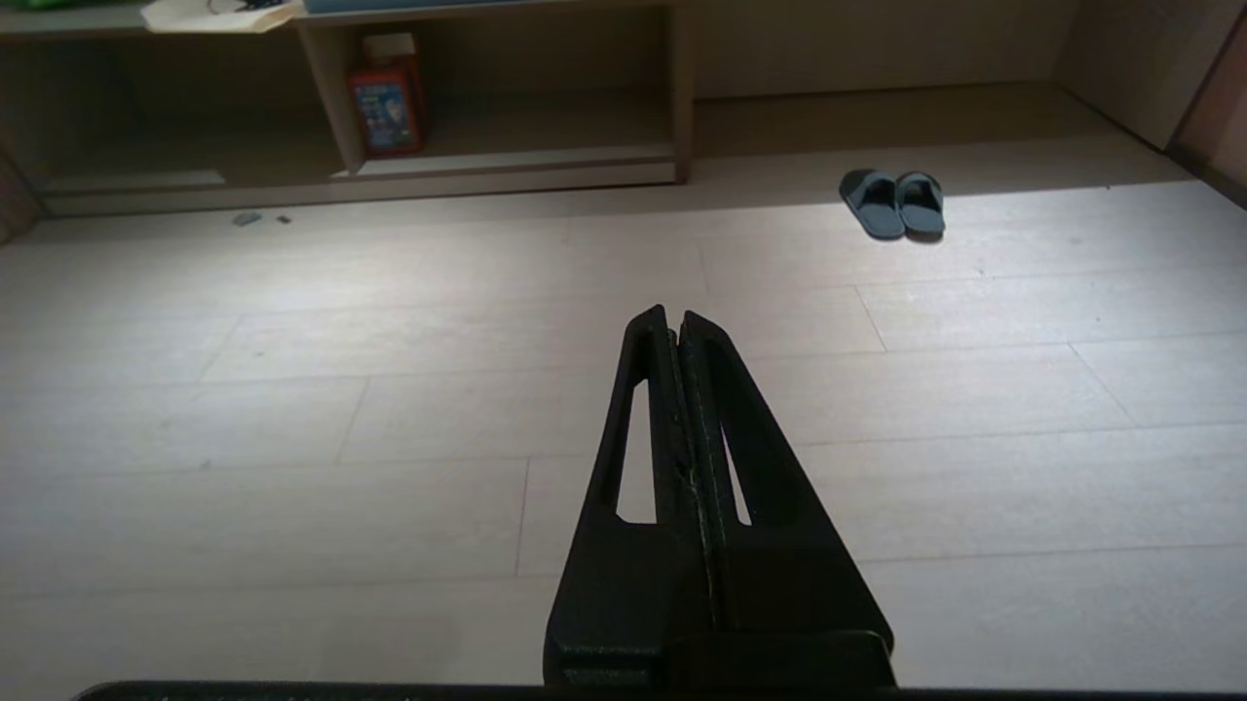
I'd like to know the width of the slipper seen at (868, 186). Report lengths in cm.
10.4 cm

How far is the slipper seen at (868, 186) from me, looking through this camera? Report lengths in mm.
1398 mm

